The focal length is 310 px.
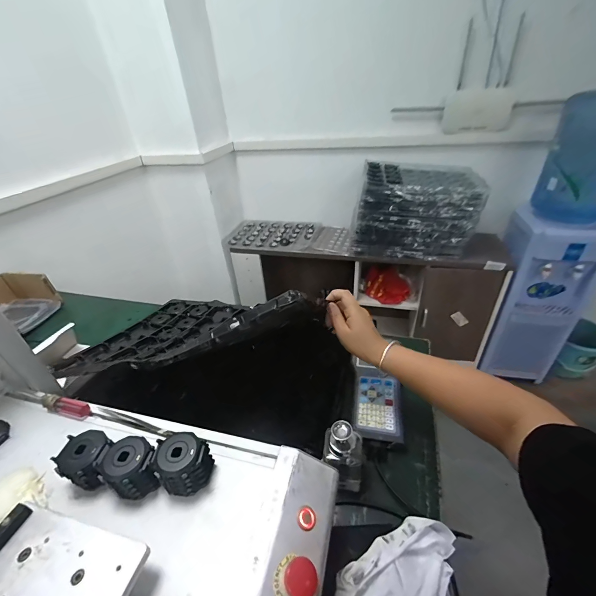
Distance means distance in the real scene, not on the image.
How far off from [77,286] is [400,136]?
173.6 centimetres

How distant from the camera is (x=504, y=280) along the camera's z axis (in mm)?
1240

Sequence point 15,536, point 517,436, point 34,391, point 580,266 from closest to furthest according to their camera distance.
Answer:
point 15,536
point 517,436
point 34,391
point 580,266

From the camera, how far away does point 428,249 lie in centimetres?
123.1

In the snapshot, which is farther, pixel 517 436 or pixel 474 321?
pixel 474 321

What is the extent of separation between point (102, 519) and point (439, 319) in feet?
4.581

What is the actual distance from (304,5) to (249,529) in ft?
6.150

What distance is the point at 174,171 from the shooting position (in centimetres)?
133.6

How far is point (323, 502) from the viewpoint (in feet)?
1.106

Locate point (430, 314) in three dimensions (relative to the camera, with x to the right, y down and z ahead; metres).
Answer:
(0.619, 0.079, 1.430)

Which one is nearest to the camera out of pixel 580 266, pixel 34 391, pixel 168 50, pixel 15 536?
pixel 15 536

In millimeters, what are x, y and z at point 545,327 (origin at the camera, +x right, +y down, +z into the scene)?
(1109, 130, 1377)

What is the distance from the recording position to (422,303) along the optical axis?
1.409 metres

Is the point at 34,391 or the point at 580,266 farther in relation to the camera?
the point at 580,266

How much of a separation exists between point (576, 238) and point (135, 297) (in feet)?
6.699

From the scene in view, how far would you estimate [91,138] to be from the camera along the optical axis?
136.3cm

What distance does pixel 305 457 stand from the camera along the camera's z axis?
36.2 cm

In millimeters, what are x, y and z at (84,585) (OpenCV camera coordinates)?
(-173, 232, 248)

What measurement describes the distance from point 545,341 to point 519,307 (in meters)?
0.288

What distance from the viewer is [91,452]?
0.339 m

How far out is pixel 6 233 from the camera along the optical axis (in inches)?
52.26

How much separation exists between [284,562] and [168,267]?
1531 millimetres
